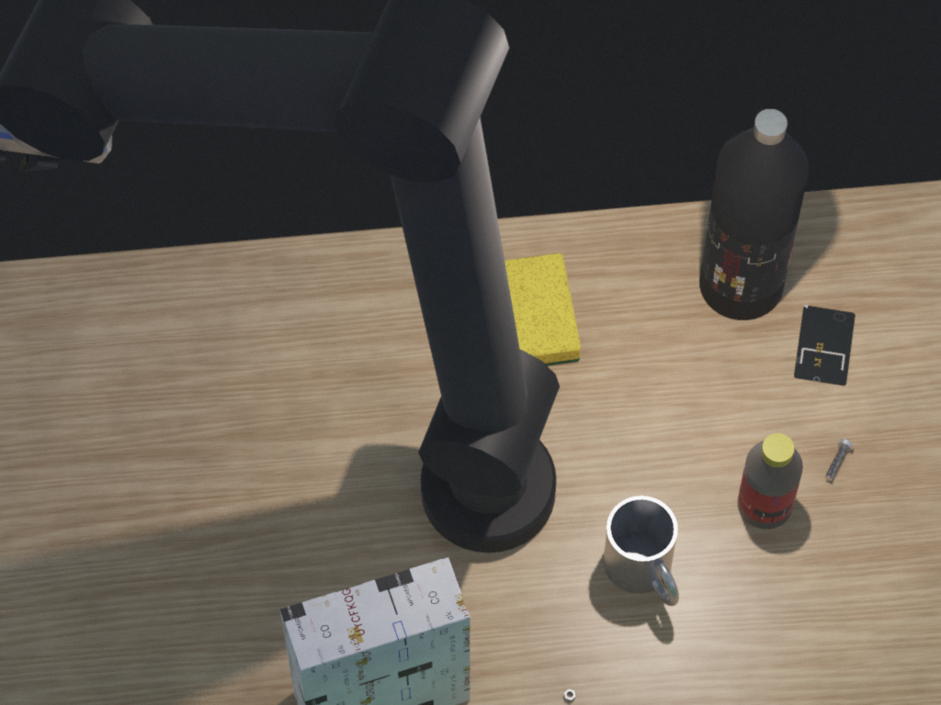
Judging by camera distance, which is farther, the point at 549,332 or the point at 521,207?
the point at 521,207

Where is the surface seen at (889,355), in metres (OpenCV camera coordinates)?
(0.429, 0.003, 2.763)

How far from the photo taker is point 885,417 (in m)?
2.730

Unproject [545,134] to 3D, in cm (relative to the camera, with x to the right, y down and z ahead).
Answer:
(10.4, -30.3, 374.7)

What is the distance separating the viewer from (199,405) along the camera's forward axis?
2.736 m

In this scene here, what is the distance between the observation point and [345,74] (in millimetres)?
2057

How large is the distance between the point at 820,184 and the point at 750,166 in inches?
46.24

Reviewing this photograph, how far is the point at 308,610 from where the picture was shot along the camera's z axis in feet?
7.888

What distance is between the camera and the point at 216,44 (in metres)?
2.116

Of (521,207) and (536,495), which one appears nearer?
(536,495)

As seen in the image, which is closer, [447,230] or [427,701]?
[447,230]

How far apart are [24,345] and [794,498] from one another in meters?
0.799

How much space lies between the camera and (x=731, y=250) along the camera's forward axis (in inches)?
104.95

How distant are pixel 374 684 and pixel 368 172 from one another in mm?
1369

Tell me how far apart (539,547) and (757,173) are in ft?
1.407

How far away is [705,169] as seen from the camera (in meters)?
3.721

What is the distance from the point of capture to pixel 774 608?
2.634 m
